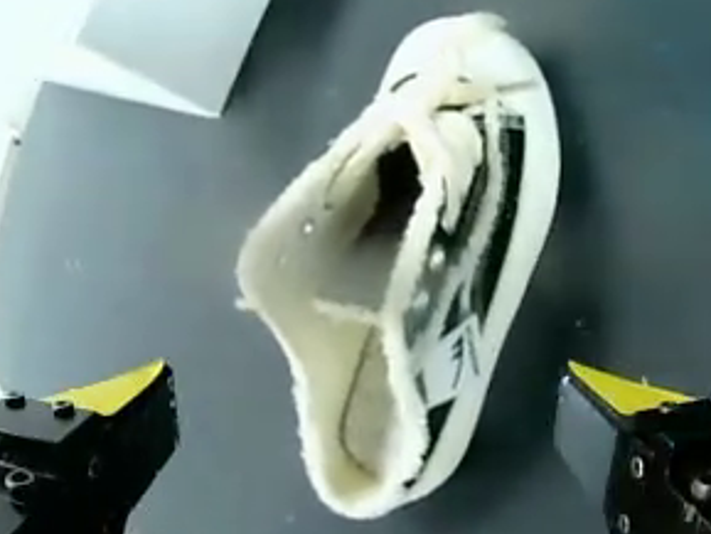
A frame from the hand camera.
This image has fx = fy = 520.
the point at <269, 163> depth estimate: 35.6 cm
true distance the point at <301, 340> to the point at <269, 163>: 16.1 cm
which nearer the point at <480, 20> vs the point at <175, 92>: The point at <480, 20>
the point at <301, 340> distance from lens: 24.1 cm
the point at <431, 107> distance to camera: 21.8 cm
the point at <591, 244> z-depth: 24.5 cm
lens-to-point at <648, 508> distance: 7.0 cm
